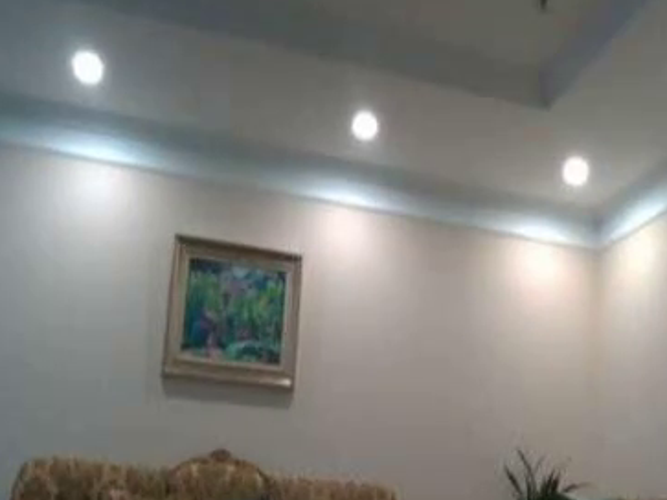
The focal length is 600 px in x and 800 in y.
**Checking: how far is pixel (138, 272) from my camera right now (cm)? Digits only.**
368.1

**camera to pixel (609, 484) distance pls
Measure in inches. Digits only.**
139.3

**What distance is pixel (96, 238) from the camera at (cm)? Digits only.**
367.8

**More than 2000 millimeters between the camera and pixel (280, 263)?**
Yes.

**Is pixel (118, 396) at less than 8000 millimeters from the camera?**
Yes.

